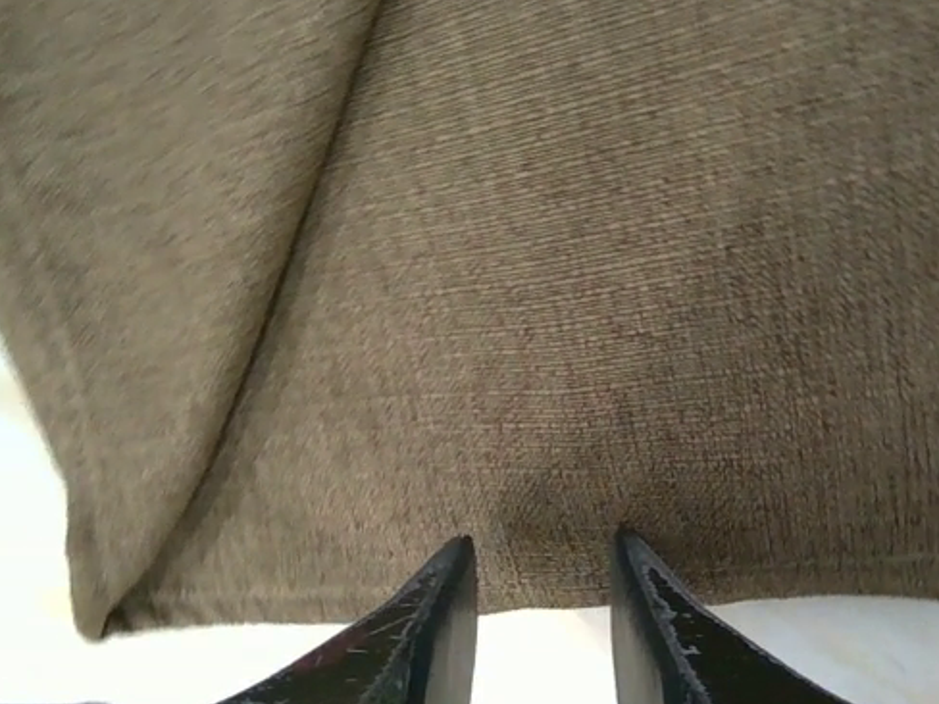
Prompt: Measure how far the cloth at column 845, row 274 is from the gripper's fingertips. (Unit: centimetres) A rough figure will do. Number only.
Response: 7

